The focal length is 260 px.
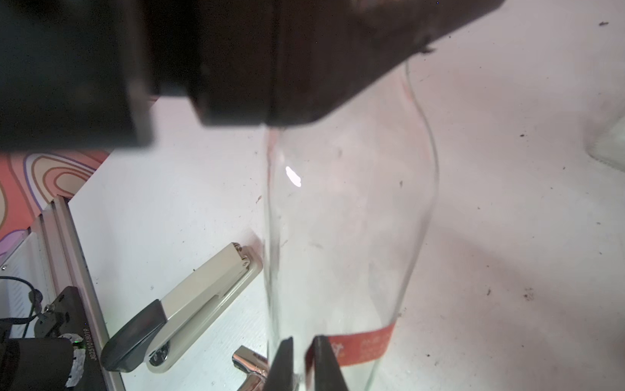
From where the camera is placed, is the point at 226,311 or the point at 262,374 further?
the point at 226,311

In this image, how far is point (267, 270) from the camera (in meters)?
0.26

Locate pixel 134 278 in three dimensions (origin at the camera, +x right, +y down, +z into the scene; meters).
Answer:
(-0.228, 0.100, 0.320)

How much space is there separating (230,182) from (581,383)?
34.4 cm

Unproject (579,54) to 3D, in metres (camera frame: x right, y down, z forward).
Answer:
(0.242, -0.118, 0.242)

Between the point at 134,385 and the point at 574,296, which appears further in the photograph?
the point at 134,385

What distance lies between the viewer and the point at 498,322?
183 millimetres

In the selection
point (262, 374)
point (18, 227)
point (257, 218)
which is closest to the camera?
point (262, 374)

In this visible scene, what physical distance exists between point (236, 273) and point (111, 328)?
7.89 inches

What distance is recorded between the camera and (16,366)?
241mm

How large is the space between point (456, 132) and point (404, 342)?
184 mm

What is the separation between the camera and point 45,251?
0.41 m

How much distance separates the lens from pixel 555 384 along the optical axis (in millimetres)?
162

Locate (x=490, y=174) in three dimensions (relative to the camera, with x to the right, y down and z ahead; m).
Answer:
(0.154, -0.016, 0.226)

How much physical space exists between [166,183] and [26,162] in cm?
26.9

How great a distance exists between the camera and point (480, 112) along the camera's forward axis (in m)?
0.25

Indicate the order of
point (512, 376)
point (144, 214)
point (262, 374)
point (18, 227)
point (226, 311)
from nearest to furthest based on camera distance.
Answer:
point (512, 376) → point (262, 374) → point (226, 311) → point (144, 214) → point (18, 227)

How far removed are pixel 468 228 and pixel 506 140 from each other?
0.280 ft

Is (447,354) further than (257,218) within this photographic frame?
No

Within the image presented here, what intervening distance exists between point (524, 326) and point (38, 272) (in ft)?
2.05

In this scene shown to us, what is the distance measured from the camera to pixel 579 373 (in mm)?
160

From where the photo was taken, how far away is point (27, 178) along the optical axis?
1.402ft

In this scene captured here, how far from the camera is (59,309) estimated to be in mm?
331
